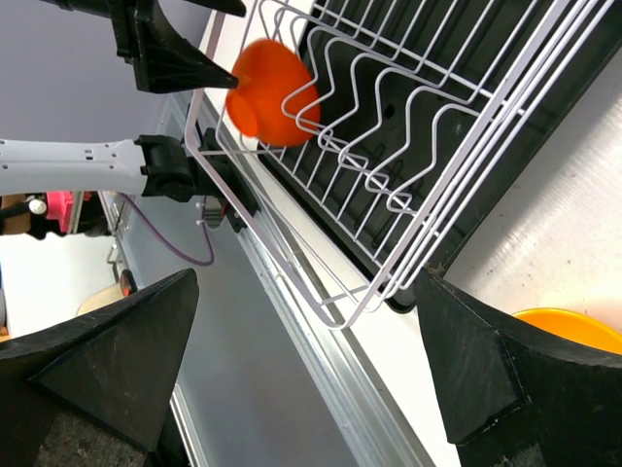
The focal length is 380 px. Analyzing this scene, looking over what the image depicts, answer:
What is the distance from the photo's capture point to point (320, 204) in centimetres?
41.7

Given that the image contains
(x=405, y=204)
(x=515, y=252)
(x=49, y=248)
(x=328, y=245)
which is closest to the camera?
(x=515, y=252)

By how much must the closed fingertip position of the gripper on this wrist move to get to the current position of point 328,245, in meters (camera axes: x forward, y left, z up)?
(0.333, -0.017, 0.000)

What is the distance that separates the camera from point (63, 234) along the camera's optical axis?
1.483m

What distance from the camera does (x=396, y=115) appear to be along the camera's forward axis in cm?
38.3

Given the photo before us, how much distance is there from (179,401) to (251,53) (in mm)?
748

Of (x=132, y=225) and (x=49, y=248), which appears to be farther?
(x=49, y=248)

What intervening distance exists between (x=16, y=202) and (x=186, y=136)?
1221mm

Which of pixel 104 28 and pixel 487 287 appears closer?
pixel 487 287

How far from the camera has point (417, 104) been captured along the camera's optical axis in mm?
364

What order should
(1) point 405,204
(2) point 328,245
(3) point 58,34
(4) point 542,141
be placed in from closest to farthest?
(4) point 542,141
(1) point 405,204
(2) point 328,245
(3) point 58,34

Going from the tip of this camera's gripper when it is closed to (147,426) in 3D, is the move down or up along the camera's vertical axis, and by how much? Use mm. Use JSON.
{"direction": "down", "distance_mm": 37}

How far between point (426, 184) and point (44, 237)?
5.298 ft

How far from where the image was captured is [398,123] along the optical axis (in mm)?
381

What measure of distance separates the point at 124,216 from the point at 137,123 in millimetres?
325

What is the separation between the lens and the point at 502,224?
334 millimetres

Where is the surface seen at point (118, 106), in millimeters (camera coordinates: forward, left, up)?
(774, 410, 255)

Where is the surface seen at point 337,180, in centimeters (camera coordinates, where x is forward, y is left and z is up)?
(42.9, -2.1, 5.7)

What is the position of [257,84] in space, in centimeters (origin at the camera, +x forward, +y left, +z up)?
(36.1, 5.9, 14.0)

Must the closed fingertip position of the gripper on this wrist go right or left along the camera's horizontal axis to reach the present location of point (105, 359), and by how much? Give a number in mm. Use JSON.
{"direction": "left", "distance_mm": 43}

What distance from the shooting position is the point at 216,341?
0.702m

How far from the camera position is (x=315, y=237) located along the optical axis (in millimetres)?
500

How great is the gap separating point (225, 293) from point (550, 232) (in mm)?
516

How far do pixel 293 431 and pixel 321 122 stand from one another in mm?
431

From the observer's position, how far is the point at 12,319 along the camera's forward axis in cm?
223.4

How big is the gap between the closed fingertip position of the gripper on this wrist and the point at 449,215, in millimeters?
201
